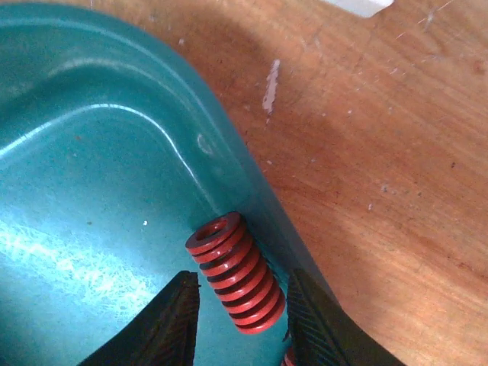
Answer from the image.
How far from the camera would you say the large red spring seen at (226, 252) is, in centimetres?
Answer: 13.0 cm
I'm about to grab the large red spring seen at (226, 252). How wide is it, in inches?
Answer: 1.0 in
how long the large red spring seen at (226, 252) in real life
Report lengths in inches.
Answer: 2.2 in
